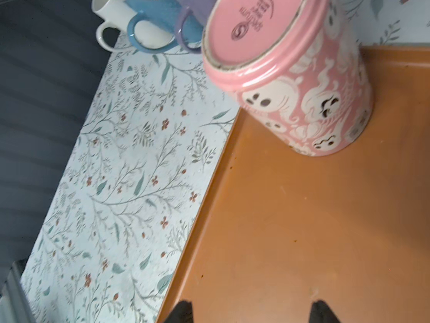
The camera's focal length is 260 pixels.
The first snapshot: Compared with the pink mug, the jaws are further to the left in the image.
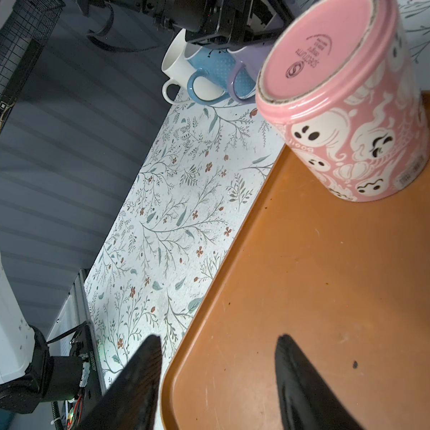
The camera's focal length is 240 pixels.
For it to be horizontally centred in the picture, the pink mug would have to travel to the left.
